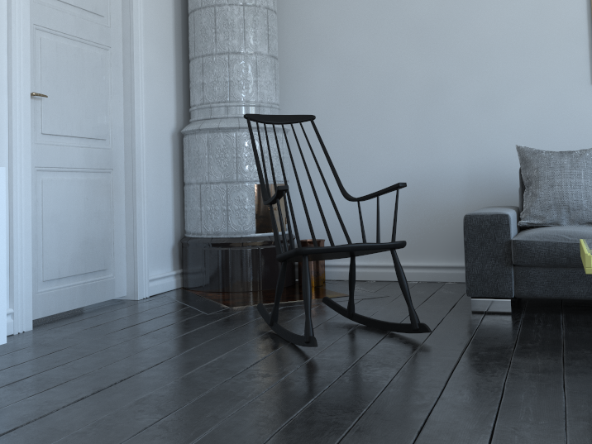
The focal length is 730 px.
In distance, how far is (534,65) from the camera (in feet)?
14.9

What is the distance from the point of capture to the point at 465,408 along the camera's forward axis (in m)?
2.11

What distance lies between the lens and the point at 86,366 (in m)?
2.70

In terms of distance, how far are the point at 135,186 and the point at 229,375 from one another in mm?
2063

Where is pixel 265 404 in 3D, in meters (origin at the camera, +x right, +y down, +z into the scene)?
(-0.09, 0.53, 2.18)

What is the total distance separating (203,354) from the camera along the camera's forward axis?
2.86m

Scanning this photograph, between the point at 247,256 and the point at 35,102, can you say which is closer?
the point at 35,102

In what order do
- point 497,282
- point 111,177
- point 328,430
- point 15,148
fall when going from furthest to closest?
1. point 111,177
2. point 497,282
3. point 15,148
4. point 328,430

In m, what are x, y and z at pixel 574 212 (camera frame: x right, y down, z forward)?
(1.45, -0.06, 3.84)

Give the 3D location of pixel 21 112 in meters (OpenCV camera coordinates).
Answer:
(-1.29, -0.51, 3.37)

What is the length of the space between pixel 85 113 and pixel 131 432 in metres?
2.41

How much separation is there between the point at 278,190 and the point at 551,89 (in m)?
2.41

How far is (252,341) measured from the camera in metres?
3.09

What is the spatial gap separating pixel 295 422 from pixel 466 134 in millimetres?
3098

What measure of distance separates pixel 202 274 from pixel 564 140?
2389 mm

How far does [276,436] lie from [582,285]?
6.79 ft

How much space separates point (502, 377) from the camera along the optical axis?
2.42 metres

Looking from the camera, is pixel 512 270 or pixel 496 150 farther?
pixel 496 150

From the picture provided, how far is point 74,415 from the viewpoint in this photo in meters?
2.12

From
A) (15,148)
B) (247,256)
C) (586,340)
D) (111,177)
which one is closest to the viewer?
(586,340)

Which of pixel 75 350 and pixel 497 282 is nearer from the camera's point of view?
pixel 75 350

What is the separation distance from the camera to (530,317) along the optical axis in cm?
345

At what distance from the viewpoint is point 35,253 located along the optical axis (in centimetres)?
359
